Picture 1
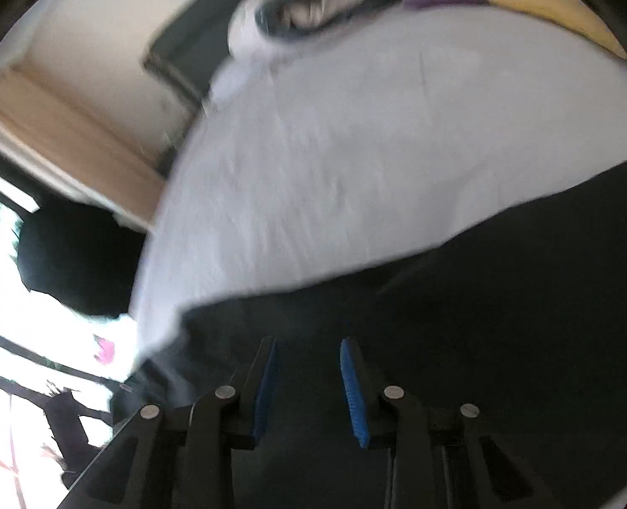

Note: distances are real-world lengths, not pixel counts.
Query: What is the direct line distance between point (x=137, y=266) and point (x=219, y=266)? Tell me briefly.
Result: Looks like 103.6 cm.
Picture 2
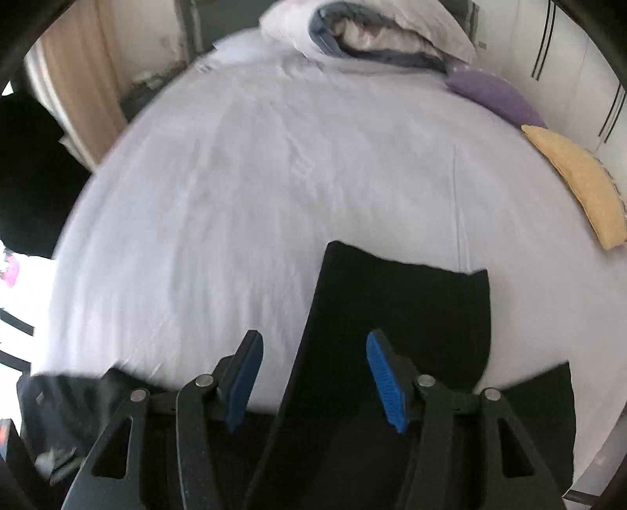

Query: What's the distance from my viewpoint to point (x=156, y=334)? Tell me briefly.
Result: Depth: 19.2 cm.
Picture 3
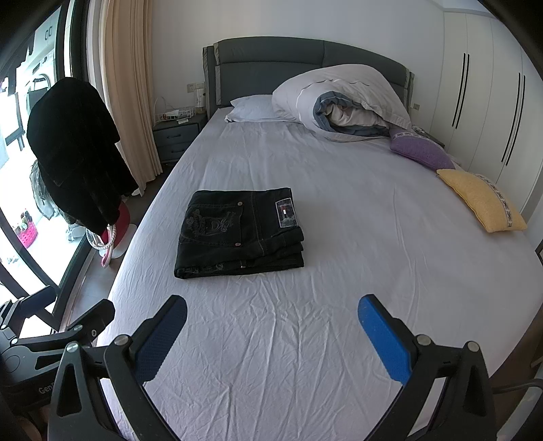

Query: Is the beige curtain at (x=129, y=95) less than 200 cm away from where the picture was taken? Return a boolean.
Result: true
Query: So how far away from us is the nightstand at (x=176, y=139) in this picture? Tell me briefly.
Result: Roughly 166.2 cm from the viewpoint.
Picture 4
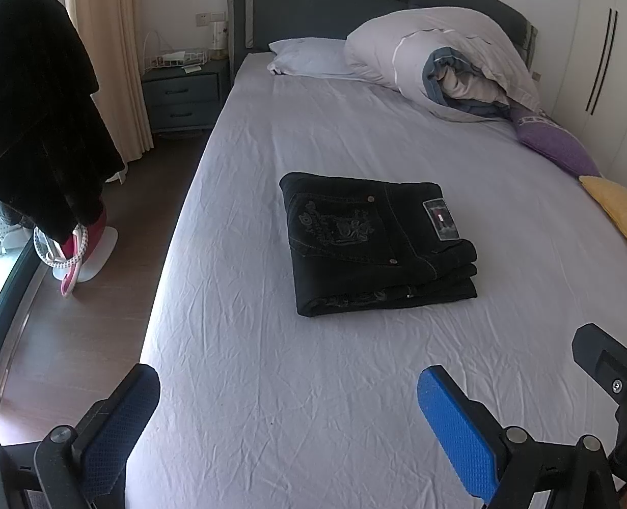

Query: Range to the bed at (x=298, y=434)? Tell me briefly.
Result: 24.7 cm from the camera.
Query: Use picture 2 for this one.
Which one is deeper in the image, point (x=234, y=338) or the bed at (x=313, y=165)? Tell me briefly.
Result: I'd go with the bed at (x=313, y=165).
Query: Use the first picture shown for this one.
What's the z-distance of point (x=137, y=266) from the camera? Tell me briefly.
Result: 108.0 cm from the camera.
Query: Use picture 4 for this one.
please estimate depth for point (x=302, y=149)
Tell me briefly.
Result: Point (x=302, y=149) sits about 63.1 cm away.
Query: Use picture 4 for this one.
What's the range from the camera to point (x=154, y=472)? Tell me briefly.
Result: About 20.1 cm from the camera.
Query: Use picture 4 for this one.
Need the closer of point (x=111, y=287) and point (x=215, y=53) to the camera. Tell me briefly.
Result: Point (x=111, y=287) is closer.
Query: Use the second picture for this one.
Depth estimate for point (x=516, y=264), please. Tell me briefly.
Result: Around 22.8 cm.
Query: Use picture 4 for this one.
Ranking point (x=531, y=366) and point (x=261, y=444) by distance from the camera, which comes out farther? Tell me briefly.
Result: That's point (x=531, y=366).
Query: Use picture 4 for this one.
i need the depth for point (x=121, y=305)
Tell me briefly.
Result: That's 104.7 cm.
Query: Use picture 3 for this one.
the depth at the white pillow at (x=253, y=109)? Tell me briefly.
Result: 131.5 cm.
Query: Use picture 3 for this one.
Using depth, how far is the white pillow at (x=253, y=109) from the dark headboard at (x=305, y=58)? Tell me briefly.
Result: roughly 86.6 cm
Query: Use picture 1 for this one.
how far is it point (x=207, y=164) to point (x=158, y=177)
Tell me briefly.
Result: About 150.5 cm.
